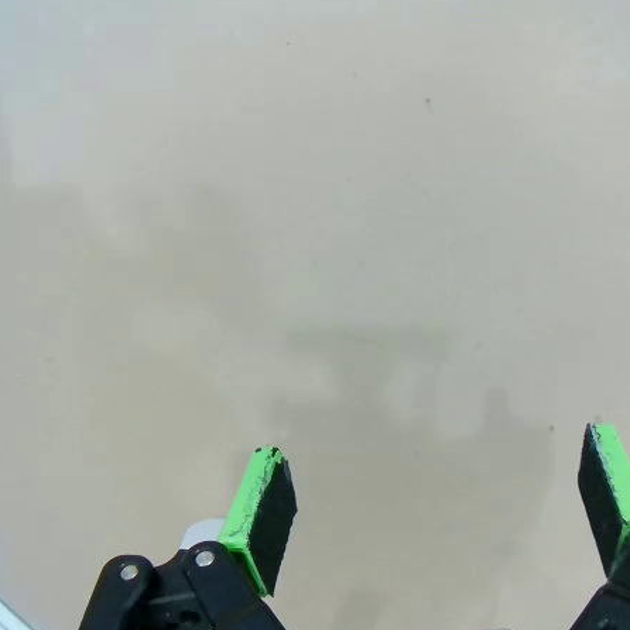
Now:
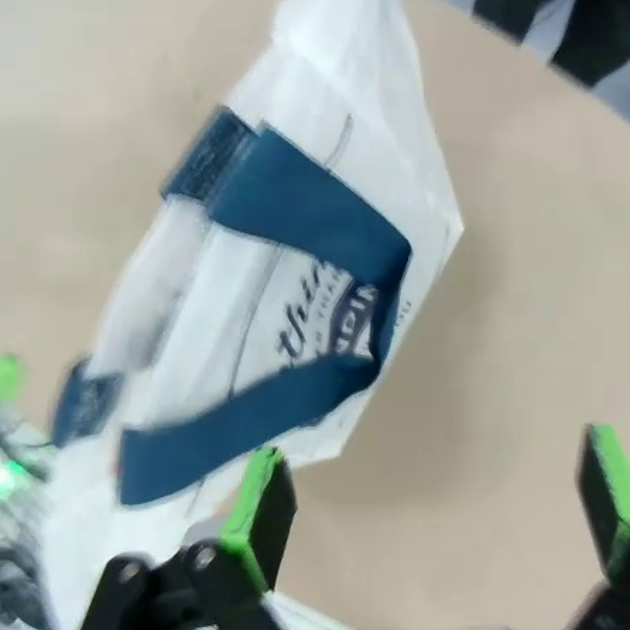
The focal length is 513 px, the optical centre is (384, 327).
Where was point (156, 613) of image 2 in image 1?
on the gripper
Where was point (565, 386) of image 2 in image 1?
[550, 197]
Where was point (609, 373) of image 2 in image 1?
[615, 189]
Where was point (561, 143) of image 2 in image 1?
out of view
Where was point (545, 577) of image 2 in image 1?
[552, 575]
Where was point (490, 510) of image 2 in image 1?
[436, 423]
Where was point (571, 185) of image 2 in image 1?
out of view
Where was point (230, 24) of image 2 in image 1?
out of view
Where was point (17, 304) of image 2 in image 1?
out of view
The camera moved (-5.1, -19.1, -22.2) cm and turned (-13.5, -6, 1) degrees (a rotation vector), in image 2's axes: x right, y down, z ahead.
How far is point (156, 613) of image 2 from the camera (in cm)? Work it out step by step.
Match in image 1: it moves with the camera, so can't triangulate
Depth ~ 8.4 cm
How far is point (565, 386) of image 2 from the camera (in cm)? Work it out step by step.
Match in image 1: (550, 197)
Lens distortion: too large to triangulate
Depth ~ 45.9 cm
